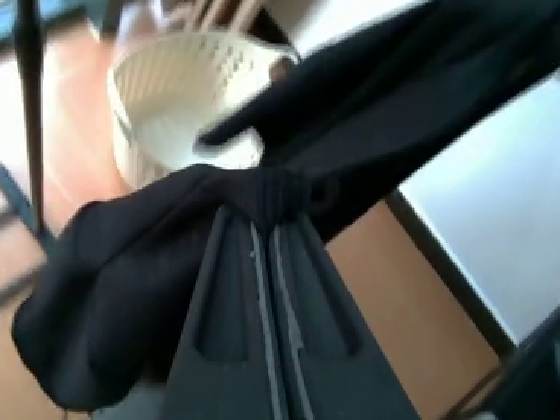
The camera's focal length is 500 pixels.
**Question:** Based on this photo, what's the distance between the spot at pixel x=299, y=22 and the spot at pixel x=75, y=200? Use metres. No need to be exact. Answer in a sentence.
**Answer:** The straight-line distance between the spot at pixel x=299, y=22 and the spot at pixel x=75, y=200 is 0.9 m.

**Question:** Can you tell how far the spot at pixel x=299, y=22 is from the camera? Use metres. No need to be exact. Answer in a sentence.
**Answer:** Measured from the camera, the spot at pixel x=299, y=22 is 1.6 m away.

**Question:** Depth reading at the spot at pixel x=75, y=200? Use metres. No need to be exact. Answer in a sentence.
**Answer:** From where the picture was taken, the spot at pixel x=75, y=200 is about 1.3 m away.

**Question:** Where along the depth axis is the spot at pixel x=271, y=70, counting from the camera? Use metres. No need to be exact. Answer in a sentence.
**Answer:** From the lens, the spot at pixel x=271, y=70 is about 1.3 m away.

